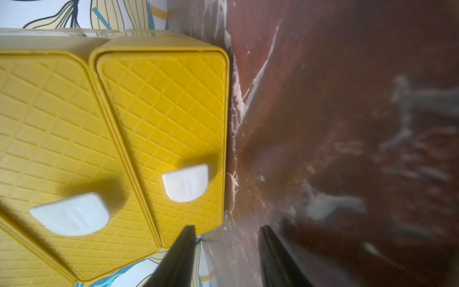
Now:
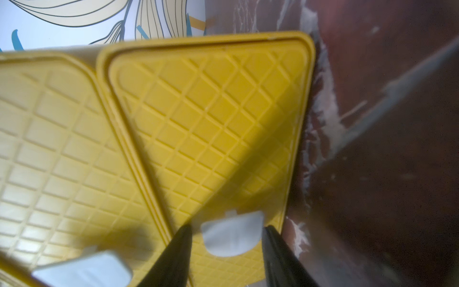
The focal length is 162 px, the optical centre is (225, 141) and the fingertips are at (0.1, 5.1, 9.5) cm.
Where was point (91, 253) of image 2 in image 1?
[78, 194]
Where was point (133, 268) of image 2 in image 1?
[110, 211]
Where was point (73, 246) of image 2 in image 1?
[60, 194]
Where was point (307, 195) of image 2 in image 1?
[235, 151]
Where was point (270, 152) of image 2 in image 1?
[209, 123]
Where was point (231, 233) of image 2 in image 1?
[185, 181]
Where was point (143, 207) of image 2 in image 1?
[119, 161]
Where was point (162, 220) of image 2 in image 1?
[133, 173]
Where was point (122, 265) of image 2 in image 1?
[105, 206]
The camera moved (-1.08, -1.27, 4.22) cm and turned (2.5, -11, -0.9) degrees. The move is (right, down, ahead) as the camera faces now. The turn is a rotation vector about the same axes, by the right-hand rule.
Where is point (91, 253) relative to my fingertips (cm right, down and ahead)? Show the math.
Match in image 1: (78, 194)
Lens distortion: small
Without the rotation = (78, 194) rotated by (-2.5, 11, 0.9) degrees = (125, 192)
Parallax in y = 192 - 253 = -61 px
Pixels from centre = 192 - 141 = 51 px
Depth = (focal length × move down - pixels from centre × move ahead) / parallax = (162 × (-1.27) - 51 × 4.22) / (-61) = (-205.74 - 215.22) / (-61) = -420.96 / (-61) = 6.9 cm
Right of the camera ≈ -5.7 cm
Down from the camera ≈ 4.5 cm
Offset = (right, down, depth) - fingertips = (-5.7, 4.5, 6.9) - (0.1, 5.1, 9.5) = (-5.8, -0.6, -2.6) cm
Between the fingers? no
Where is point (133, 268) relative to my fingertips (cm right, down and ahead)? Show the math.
Match in image 1: (110, 211)
Lens distortion: small
Without the rotation = (110, 211) rotated by (-2.5, 11, 0.9) degrees = (149, 210)
Parallax in y = 210 - 268 = -58 px
Pixels from centre = 210 - 141 = 69 px
Depth = (focal length × move down - pixels from centre × move ahead) / parallax = (162 × (-1.27) - 69 × 4.22) / (-58) = (-205.74 - 291.18) / (-58) = -496.92 / (-58) = 8.6 cm
Right of the camera ≈ -4.9 cm
Down from the camera ≈ 6.3 cm
Offset = (right, down, depth) - fingertips = (-4.9, 6.3, 8.6) - (0.1, 5.1, 9.5) = (-5.0, 1.2, -0.9) cm
Between the fingers? maybe
